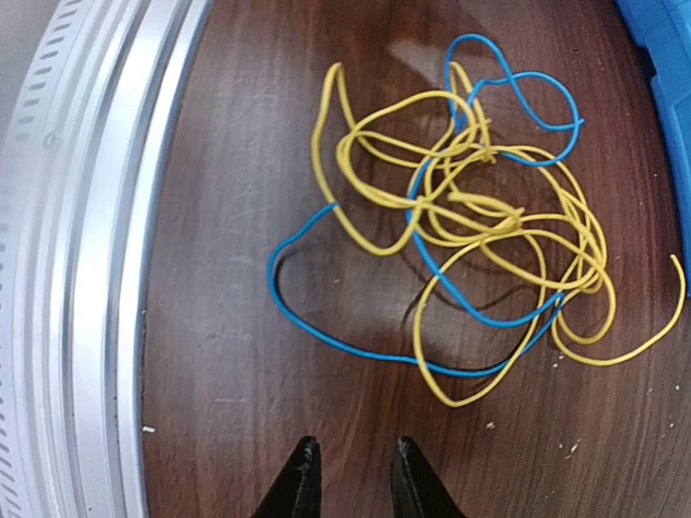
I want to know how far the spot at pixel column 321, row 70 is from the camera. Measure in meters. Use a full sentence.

Relative to the camera, the spot at pixel column 321, row 70 sits at a depth of 0.152 meters.

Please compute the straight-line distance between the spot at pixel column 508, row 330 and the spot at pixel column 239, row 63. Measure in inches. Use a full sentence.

From the spot at pixel column 508, row 330 to the spot at pixel column 239, row 63 it is 6.7 inches.

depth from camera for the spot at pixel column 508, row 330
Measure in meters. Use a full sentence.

The spot at pixel column 508, row 330 lies at roughly 0.142 meters from the camera.

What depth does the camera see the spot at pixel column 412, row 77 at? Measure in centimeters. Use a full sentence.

Measured from the camera, the spot at pixel column 412, row 77 is 15.1 centimeters away.

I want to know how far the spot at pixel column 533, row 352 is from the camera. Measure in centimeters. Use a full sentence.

From where the picture was taken, the spot at pixel column 533, row 352 is about 14.1 centimeters away.

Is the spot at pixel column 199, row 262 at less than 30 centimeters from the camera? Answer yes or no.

Yes

